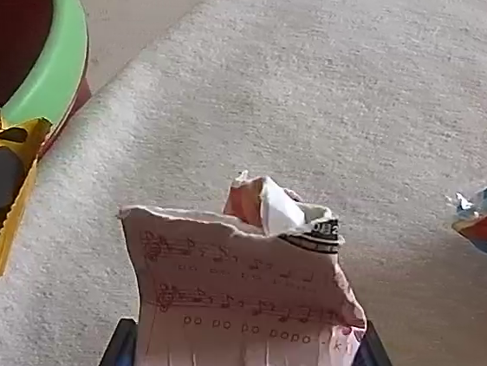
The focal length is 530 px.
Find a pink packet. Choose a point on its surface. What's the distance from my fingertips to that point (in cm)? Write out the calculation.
Where the fingertips would meet: at (247, 351), depth ≈ 12.9 cm
Pink packet: at (253, 323), depth ≈ 10.5 cm
Ahead = object depth − fingertip depth = 10.5 − 12.9 = -2.4 cm
Right of the fingertips ≈ 0.1 cm
Down from the fingertips ≈ -1.3 cm
Total distance = √(ahead² + right² + down²) = √((-2.4)² + 0.1² + (-1.3)²) = 2.7 cm
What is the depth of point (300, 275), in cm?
9.6
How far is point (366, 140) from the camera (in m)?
0.25
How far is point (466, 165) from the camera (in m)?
0.23
